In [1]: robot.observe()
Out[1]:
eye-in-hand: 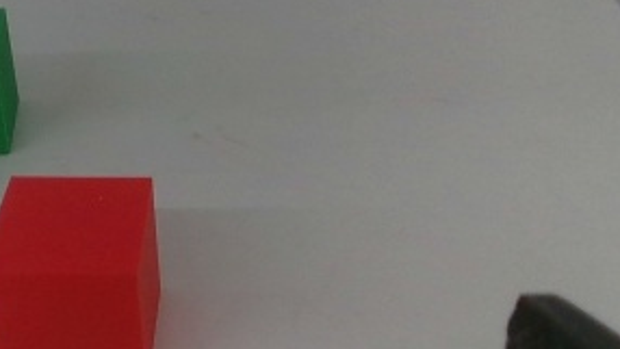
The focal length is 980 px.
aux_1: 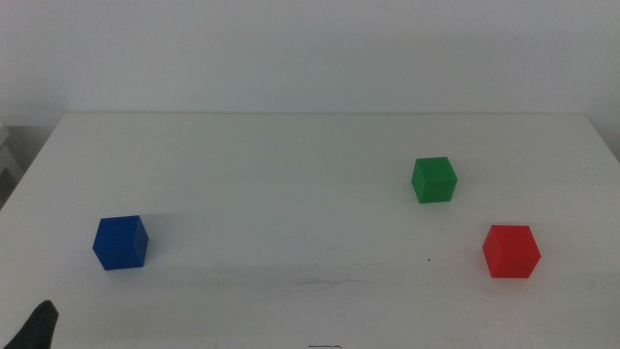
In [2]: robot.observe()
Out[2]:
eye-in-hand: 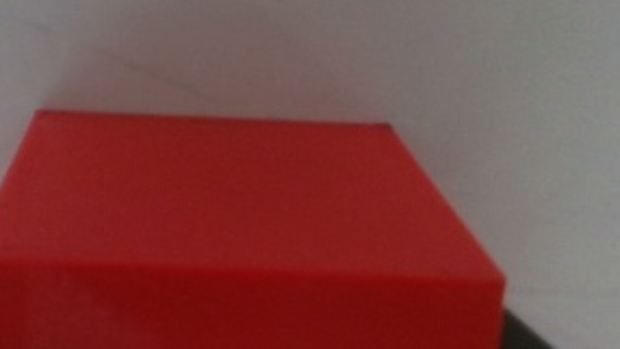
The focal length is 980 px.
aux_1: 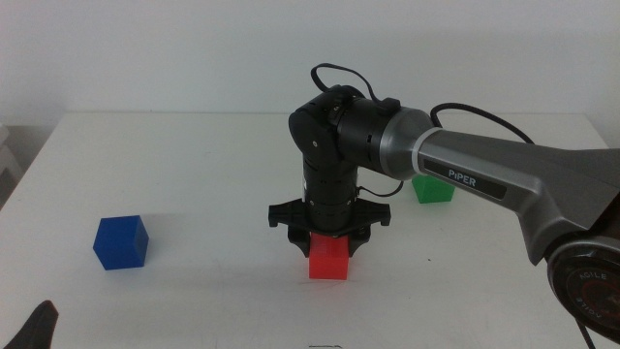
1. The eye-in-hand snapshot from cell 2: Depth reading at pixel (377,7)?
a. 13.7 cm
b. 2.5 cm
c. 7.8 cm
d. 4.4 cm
a. 13.7 cm
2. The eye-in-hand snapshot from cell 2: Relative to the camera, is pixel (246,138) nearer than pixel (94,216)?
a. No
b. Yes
a. No
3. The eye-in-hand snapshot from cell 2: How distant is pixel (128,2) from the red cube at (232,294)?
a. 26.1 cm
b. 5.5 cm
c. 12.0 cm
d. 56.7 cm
b. 5.5 cm
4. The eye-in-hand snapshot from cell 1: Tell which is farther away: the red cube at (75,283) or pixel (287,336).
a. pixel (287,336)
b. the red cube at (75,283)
a. pixel (287,336)
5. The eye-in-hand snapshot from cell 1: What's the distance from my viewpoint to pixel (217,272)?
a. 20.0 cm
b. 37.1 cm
b. 37.1 cm
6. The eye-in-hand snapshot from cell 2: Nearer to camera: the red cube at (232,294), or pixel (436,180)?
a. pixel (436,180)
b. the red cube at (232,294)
b. the red cube at (232,294)
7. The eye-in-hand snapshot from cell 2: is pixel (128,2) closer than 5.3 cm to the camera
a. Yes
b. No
b. No
